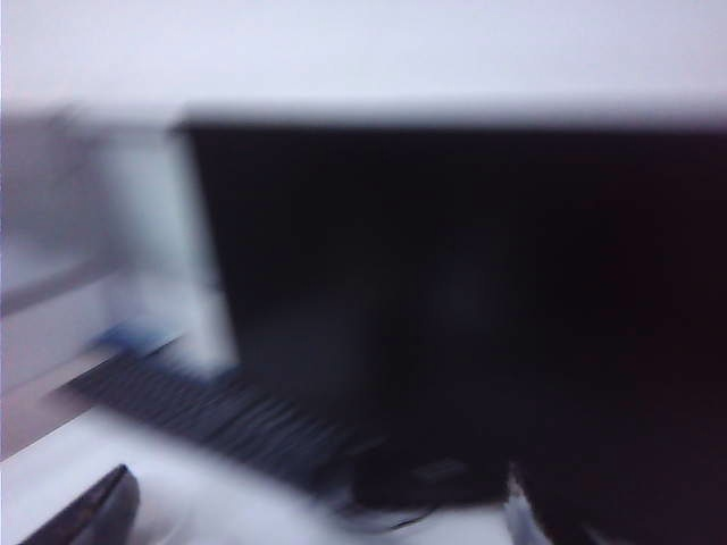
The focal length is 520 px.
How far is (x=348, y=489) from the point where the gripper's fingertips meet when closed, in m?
0.477

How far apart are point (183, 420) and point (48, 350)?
419 millimetres

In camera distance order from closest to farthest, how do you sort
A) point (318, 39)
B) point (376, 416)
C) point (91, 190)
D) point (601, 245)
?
point (601, 245) → point (376, 416) → point (318, 39) → point (91, 190)

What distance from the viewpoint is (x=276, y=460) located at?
58.1cm

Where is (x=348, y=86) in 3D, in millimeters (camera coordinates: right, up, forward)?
(-25, 209, 588)

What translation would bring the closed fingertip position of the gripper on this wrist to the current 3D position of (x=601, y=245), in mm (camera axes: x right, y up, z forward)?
(149, 52, 218)

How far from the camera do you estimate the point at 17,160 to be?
818 millimetres

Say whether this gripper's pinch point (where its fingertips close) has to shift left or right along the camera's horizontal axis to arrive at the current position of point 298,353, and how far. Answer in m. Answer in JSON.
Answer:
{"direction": "left", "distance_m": 0.062}

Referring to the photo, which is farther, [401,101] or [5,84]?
[5,84]

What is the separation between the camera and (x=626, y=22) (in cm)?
43.8

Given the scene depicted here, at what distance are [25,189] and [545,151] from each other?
0.848 m

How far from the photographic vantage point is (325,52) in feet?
1.927

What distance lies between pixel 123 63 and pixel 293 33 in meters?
0.316

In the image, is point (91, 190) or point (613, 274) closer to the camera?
point (613, 274)

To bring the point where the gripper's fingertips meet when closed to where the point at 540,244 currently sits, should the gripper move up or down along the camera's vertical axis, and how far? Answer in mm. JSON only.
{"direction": "up", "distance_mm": 54}

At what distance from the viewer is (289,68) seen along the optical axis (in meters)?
0.619

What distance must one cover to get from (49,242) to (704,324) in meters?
0.953

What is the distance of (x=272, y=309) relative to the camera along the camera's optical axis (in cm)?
50.7

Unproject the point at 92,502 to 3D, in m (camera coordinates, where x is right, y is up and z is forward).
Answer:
(-0.044, -0.037, 0.082)

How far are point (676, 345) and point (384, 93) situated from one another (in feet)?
1.279

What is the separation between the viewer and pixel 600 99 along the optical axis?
46.7cm

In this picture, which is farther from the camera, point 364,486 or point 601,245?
point 364,486

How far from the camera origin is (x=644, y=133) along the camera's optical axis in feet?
0.932

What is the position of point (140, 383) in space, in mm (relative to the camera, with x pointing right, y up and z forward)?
(-328, -161, 742)

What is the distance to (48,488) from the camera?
0.586m

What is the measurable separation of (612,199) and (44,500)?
64.0cm

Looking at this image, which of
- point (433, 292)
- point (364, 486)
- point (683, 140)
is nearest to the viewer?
point (683, 140)
